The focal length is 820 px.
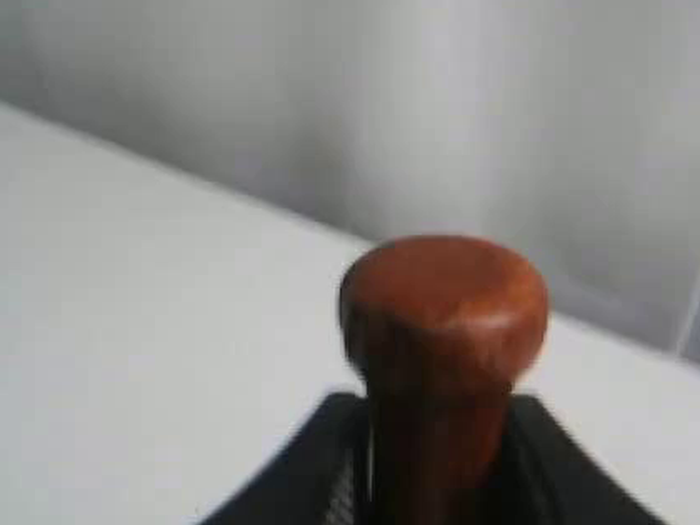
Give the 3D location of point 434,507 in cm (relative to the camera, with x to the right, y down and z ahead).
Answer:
(1.0, 3.0, 10.0)

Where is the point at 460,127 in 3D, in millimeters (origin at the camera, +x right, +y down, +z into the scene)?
(75, -92, 555)

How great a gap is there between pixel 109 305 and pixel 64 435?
0.124 m

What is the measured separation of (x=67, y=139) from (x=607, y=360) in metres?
0.547

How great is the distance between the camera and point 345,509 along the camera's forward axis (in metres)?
0.083

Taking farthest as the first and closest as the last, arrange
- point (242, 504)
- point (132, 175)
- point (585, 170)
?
point (132, 175) > point (585, 170) > point (242, 504)

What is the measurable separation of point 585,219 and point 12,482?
0.359m

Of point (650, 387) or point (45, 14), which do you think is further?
point (45, 14)

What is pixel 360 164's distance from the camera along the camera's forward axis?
0.624 m

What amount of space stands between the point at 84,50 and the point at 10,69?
0.450 feet

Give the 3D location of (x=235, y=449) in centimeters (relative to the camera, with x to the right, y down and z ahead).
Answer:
(-5.1, 8.4, 37.5)

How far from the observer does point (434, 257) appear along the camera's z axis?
0.347 ft

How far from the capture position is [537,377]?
16.51 inches

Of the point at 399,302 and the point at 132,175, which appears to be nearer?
the point at 399,302

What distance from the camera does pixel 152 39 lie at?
2.330 feet

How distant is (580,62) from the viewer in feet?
1.588

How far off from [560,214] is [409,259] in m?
0.451

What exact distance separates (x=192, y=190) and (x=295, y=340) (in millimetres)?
246

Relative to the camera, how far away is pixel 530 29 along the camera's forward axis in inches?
19.46

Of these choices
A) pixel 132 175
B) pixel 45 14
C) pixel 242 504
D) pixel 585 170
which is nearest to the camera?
pixel 242 504

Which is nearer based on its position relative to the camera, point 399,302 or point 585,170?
point 399,302

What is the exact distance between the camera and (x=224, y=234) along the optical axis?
593 mm

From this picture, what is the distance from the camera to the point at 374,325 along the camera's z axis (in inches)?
3.77
